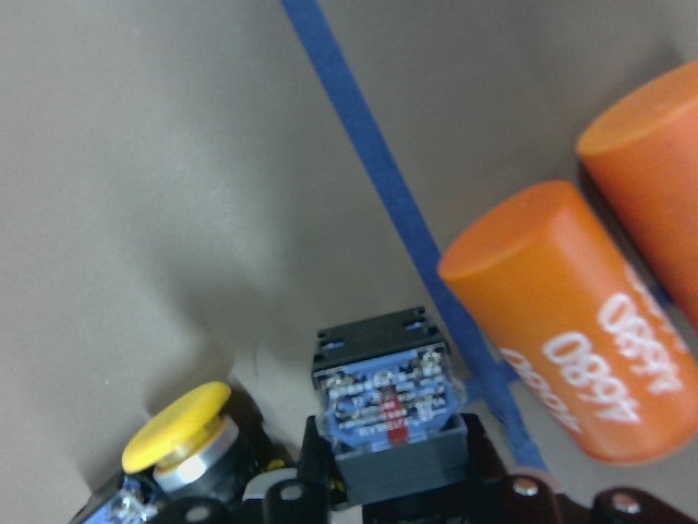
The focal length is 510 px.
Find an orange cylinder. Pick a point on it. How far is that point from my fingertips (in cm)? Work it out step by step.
Where the fingertips would meet: at (391, 445), depth ≈ 16.0 cm
Orange cylinder: at (539, 273), depth ≈ 13.4 cm
Ahead = object depth − fingertip depth = 13.4 − 16.0 = -2.6 cm
Right of the fingertips ≈ 3.7 cm
Down from the fingertips ≈ -5.5 cm
Straight-line distance = √(ahead² + right² + down²) = √((-2.6)² + 3.7² + (-5.5)²) = 7.1 cm
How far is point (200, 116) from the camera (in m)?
0.163
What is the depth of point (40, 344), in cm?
17.7
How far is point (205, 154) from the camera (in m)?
0.166
